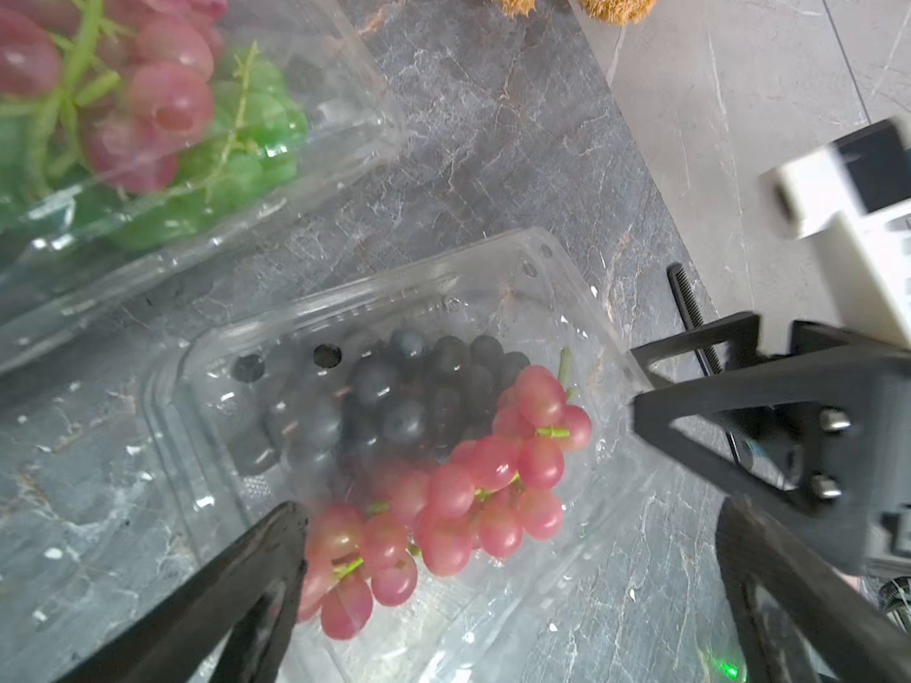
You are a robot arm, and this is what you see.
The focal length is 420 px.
Along the gripper's pointing direction, the container at 505,288 lies ahead of the fingertips by 0.192 metres.
The lateral offset of the container at 505,288 from the gripper fingertips is 0.006 metres left.
